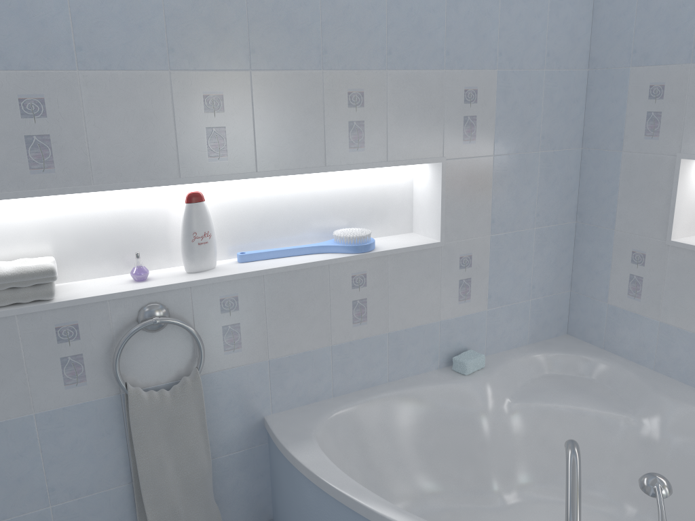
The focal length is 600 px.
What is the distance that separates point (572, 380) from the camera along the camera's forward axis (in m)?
2.63

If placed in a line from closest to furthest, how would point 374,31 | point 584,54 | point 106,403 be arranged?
point 106,403 → point 374,31 → point 584,54

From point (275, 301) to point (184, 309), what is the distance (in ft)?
1.05

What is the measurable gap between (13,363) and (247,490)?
0.96 meters

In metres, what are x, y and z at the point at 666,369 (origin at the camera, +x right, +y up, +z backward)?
(1.30, -0.44, -2.45)

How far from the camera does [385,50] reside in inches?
83.3

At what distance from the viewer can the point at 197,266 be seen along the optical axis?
6.73 ft

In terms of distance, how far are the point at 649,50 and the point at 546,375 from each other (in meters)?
1.40

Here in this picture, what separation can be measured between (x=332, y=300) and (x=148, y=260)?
26.3 inches

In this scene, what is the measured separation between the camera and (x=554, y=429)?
2.42 metres

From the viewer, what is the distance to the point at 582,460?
2.38m

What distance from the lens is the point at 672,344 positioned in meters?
2.42

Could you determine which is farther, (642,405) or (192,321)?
(642,405)

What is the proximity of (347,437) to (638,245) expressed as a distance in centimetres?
142

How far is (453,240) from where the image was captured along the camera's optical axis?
2449mm

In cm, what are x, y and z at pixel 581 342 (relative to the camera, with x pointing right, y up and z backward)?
(109, -38, -281)

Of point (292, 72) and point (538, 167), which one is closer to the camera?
point (292, 72)

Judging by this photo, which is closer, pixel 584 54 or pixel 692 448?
pixel 692 448

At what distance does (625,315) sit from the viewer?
2.59 meters

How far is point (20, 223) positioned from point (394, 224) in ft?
4.54

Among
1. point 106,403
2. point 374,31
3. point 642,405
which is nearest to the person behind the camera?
point 106,403

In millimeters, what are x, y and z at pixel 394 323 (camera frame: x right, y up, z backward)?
(188, -251, -2404)

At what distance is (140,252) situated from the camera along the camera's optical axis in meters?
2.07
